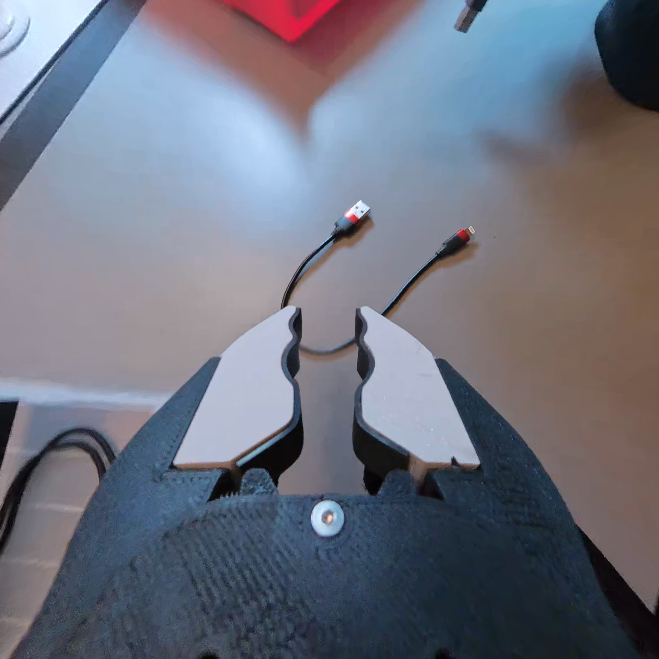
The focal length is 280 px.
farther one between the spot at (155, 448) and the spot at (155, 194): the spot at (155, 194)
farther one between the spot at (233, 434) and the spot at (221, 98): the spot at (221, 98)
farther one between the spot at (538, 130) and the spot at (629, 634): the spot at (538, 130)
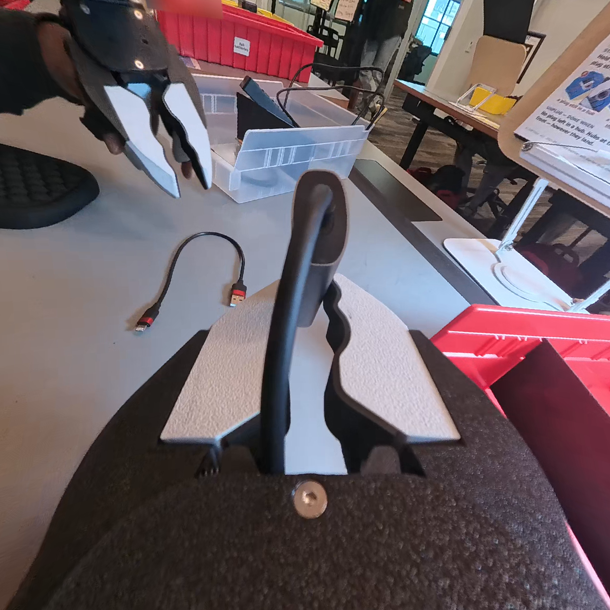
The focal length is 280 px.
farther one between the spot at (63, 408) and the spot at (487, 46): the spot at (487, 46)
farther one between the spot at (579, 145) and the spot at (413, 126): the spot at (413, 126)
farther one between the spot at (504, 220) and the spot at (586, 60): the spot at (504, 220)
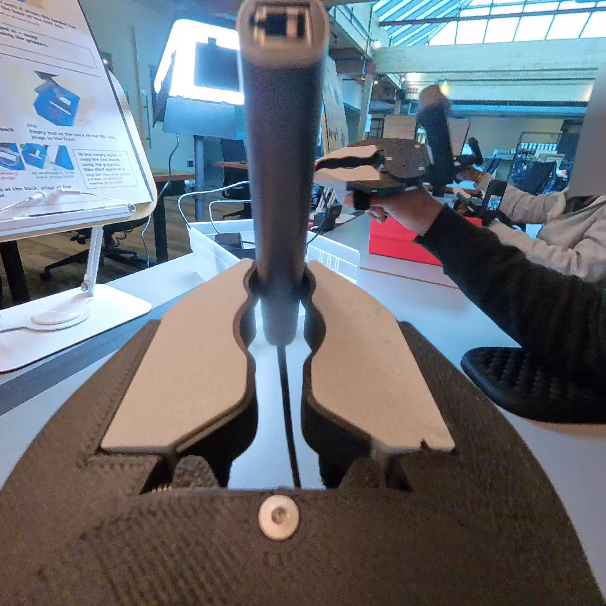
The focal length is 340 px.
farther one between the spot at (126, 225) and the spot at (513, 316): the spot at (126, 225)
farther one between the spot at (400, 419) and the spot at (591, 593): the spot at (400, 419)
farther one between the spot at (531, 173) and the spot at (374, 345): the spot at (531, 173)
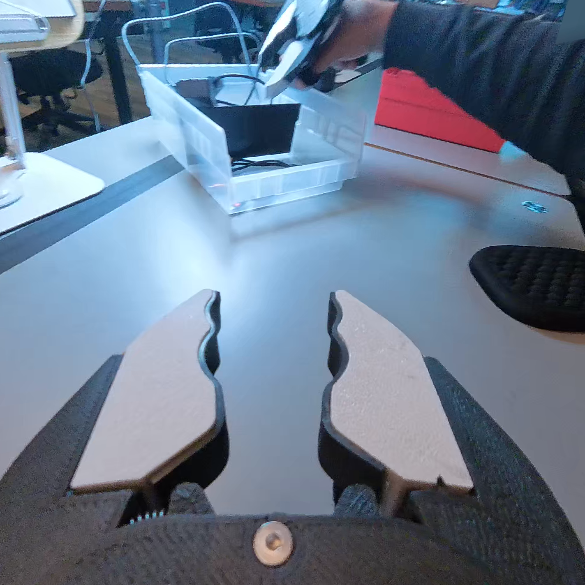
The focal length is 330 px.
farther one between the spot at (193, 56) and the spot at (152, 7): the spot at (193, 56)
farther one between the spot at (443, 327) and the spot at (182, 526): the spot at (443, 327)
farther one between the spot at (11, 253) and the spot at (539, 68): the spot at (539, 68)
